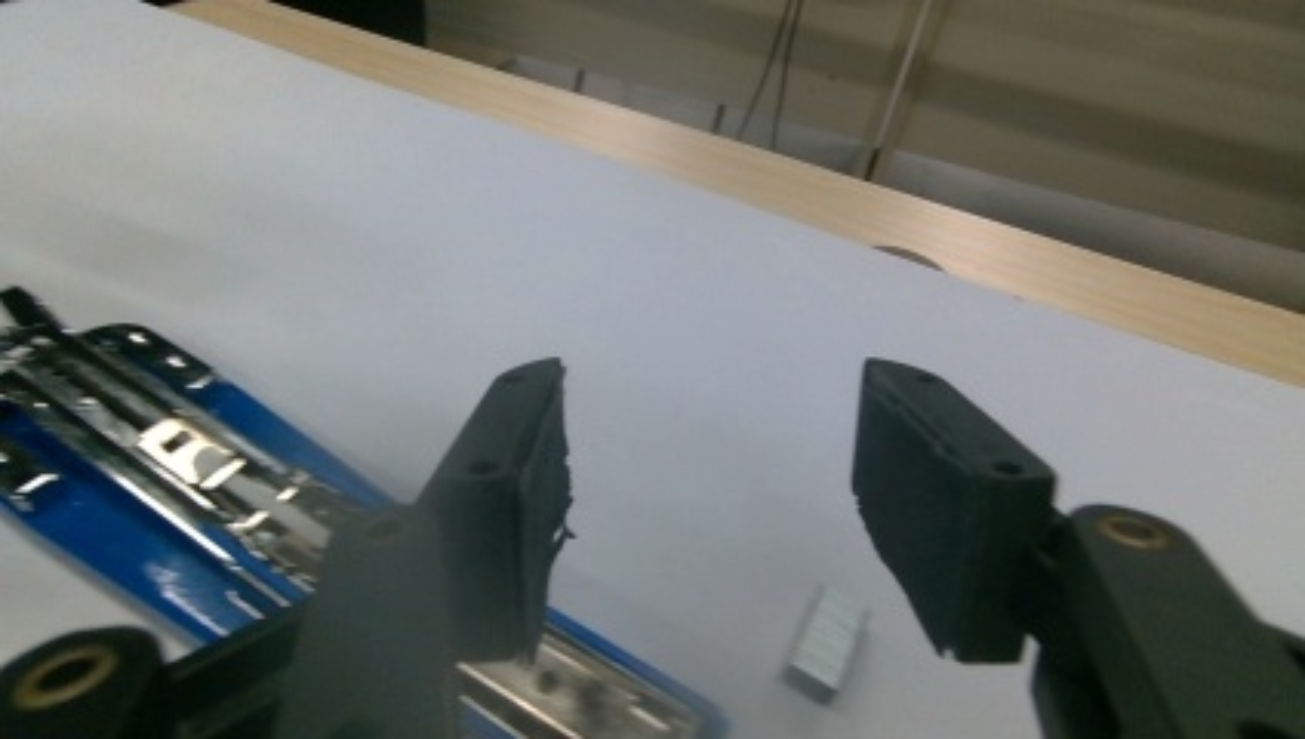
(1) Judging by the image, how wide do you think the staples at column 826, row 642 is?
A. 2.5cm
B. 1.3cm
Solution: B.
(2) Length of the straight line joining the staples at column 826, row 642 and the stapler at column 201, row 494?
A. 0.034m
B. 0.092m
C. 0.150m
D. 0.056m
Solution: C.
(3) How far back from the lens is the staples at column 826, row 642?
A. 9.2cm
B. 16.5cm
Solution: B.
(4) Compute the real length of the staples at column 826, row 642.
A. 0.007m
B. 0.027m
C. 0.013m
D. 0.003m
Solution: B.
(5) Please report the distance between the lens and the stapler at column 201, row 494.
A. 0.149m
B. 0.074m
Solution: A.
